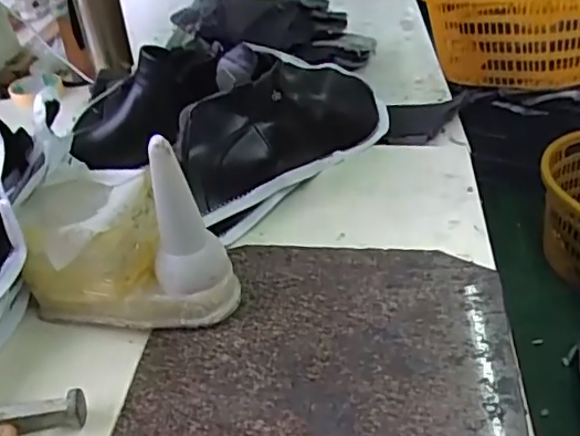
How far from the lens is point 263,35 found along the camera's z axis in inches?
38.97

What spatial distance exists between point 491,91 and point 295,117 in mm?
1360

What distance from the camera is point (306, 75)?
0.961 meters

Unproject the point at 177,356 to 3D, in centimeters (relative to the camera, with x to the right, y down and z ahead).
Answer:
(-10.6, 13.0, 58.6)

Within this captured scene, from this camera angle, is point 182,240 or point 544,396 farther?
point 544,396

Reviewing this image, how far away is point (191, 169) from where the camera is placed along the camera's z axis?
732 millimetres

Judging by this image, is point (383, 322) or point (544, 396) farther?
point (544, 396)

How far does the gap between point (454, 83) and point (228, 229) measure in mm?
1610

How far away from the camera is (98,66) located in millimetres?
1100

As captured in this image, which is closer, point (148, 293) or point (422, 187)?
point (148, 293)

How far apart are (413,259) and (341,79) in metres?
0.422

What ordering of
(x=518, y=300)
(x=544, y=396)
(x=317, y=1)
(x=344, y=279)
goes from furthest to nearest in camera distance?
(x=518, y=300) → (x=544, y=396) → (x=317, y=1) → (x=344, y=279)

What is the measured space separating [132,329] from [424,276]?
0.305m

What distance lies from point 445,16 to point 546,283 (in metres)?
0.998

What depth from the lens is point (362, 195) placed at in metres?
0.813

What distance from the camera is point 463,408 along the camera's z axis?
526 millimetres

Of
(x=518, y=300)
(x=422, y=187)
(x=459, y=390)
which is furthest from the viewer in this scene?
(x=518, y=300)

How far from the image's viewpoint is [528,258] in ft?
5.694

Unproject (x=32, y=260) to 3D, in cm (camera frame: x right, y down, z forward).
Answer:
(-25.0, 4.1, 61.0)

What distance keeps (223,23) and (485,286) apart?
56.1 centimetres

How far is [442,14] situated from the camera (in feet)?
6.964

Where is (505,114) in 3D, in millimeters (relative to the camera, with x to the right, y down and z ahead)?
(659, -316, 1914)

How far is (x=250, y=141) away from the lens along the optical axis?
759mm
